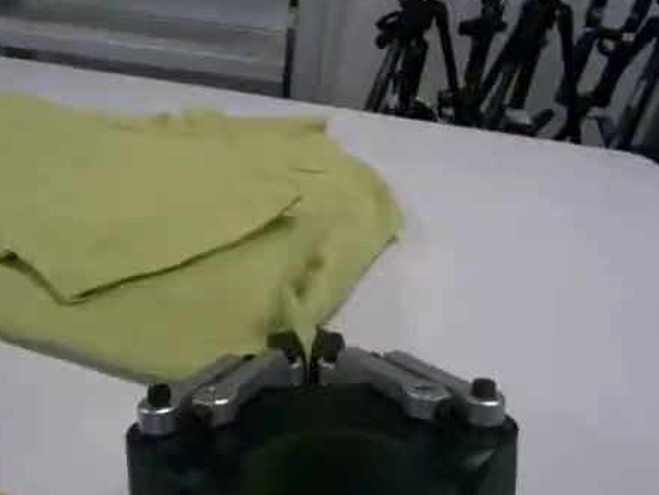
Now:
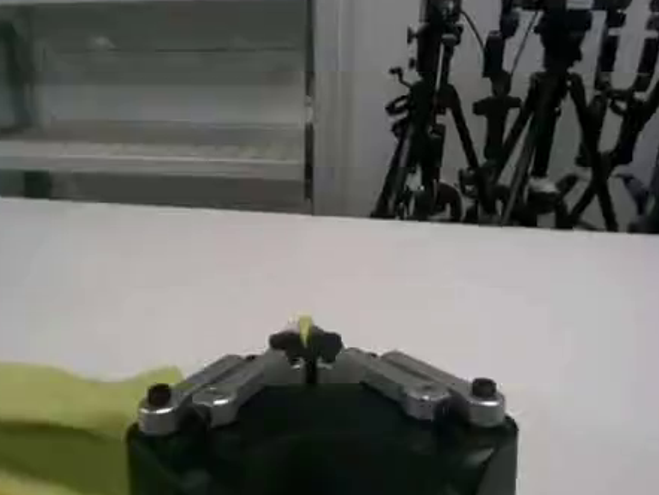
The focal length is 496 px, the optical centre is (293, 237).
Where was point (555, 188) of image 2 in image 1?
[531, 121]
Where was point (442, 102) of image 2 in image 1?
[429, 16]
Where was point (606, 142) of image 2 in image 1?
[586, 82]
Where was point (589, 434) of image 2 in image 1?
[465, 264]
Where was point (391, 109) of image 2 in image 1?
[381, 25]
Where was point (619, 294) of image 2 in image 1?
[536, 182]
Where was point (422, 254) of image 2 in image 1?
[370, 136]
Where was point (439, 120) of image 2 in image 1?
[424, 35]
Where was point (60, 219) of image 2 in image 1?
[33, 77]
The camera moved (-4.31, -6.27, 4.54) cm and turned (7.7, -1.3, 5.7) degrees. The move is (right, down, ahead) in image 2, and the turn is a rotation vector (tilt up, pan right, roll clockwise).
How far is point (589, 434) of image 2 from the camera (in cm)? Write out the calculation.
Match in image 1: (465, 264)
Lens distortion: small
Corrected for the turn = (465, 264) rotated by (-7.7, 1.3, -5.7) degrees = (486, 314)
Shift in y = 314 − 434 = -120 px
Pixels from centre = 314 − 237 = 77 px
Depth = (focal length × move down − pixels from centre × move ahead) ÷ shift = (496 × (-6.27) − 77 × 4.54) ÷ (-120) = (-3109.92 − 349.58) ÷ (-120) = -3459.5 ÷ (-120) = 28.8 cm
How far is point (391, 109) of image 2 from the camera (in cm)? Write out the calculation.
Match in image 1: (381, 25)
Lens distortion: small
Corrected for the turn = (381, 25) rotated by (-7.7, 1.3, -5.7) degrees = (371, 92)
Shift in x = 371 − 391 = -20 px
Pixels from centre = 371 − 293 = 78 px
Depth = (focal length × move right − pixels from centre × move ahead) ÷ shift = (496 × (-4.31) − 78 × 4.54) ÷ (-20) = (-2137.76 − 354.12) ÷ (-20) = -2491.88 ÷ (-20) = 124.6 cm
